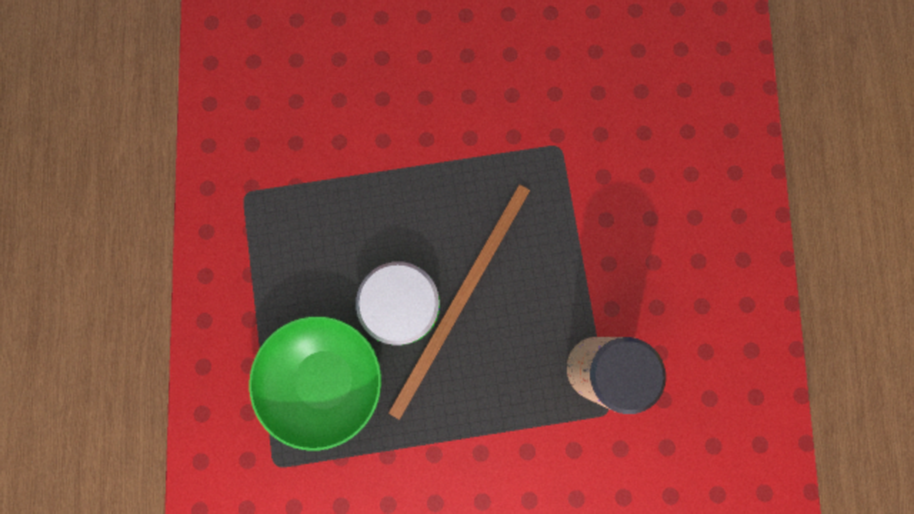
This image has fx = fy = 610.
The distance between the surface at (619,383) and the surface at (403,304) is 0.22m.
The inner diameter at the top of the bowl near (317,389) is 0.13m.
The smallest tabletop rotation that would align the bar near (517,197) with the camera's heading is 30 degrees.
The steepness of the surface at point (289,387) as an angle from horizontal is 23 degrees.
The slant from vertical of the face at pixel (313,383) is 90 degrees.
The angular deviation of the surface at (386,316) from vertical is 90 degrees.
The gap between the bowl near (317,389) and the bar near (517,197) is 0.02m.
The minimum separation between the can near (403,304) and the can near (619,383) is 0.14m.
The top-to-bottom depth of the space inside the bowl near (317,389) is 0.04m.
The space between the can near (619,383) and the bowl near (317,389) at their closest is 0.19m.
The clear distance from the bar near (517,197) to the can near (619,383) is 0.12m.
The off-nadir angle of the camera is 8 degrees.
